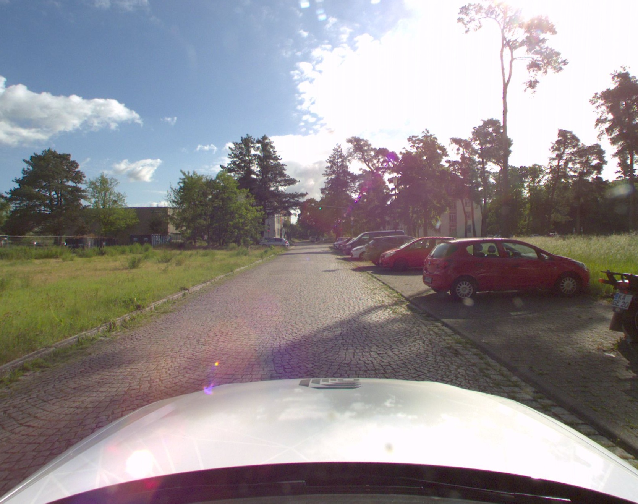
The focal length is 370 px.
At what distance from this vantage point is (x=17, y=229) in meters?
66.0

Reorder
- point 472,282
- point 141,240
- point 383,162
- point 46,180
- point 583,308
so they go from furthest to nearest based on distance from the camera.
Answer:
point 46,180 → point 383,162 → point 141,240 → point 472,282 → point 583,308

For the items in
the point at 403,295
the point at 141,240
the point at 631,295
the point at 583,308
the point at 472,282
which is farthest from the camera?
the point at 141,240

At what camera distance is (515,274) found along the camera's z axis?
866cm

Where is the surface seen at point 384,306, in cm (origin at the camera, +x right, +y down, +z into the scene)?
(144, 115, 804)

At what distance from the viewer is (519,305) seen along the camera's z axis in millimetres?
7913

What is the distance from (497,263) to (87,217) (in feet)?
264

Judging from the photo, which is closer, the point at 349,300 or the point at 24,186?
the point at 349,300

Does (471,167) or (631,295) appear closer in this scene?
(631,295)

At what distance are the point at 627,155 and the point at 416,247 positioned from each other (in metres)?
47.8

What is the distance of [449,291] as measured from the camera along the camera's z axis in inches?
341

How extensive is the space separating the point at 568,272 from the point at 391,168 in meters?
43.3

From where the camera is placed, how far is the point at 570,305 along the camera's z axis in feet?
25.2

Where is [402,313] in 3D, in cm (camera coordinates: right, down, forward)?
(168, 120, 738)

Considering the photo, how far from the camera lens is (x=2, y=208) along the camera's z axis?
239ft

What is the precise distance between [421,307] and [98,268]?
678 inches

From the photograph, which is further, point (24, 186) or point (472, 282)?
point (24, 186)

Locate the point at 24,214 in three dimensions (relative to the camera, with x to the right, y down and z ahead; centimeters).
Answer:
(-5043, -641, 6432)

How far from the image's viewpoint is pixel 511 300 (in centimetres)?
841

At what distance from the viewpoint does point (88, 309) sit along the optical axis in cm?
741

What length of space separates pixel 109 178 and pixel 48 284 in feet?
236

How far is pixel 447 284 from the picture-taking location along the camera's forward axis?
866 centimetres

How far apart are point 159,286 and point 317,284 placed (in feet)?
14.9
